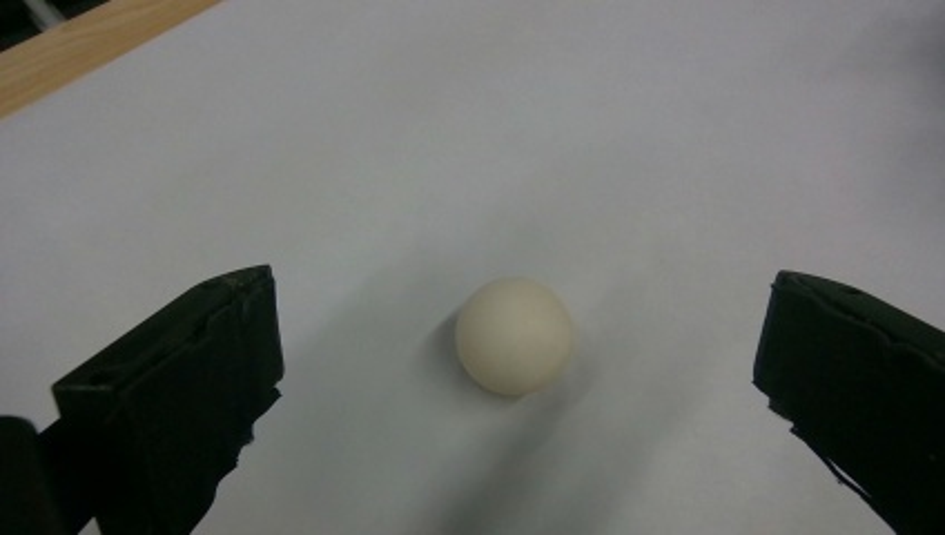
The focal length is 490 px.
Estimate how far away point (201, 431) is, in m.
0.067
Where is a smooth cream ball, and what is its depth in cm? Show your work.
Position in the image: (513, 324)
Edges: (473, 295), (555, 377)
Apparent size = √((555 − 473)² + (377 − 295)²) = 116 px
True size ≈ 3.8 cm
Distance from the camera = focal length × true size / apparent size = 490 × 3.8 / 116 = 16.1 cm
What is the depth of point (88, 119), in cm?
25.1
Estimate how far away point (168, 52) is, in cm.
27.6
